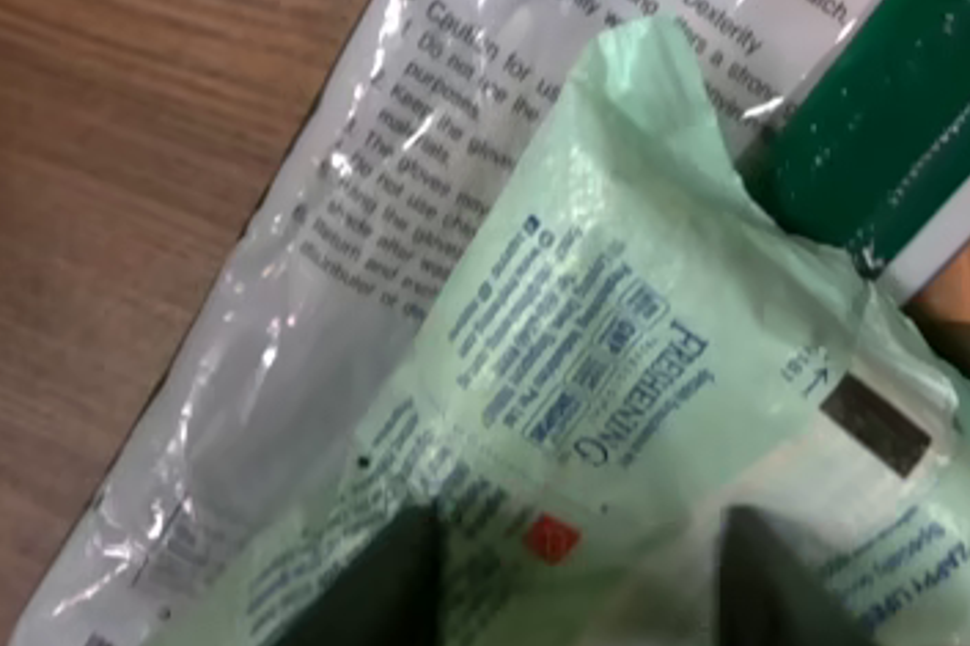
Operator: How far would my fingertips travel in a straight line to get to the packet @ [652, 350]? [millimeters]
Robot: The gap is 26 mm.
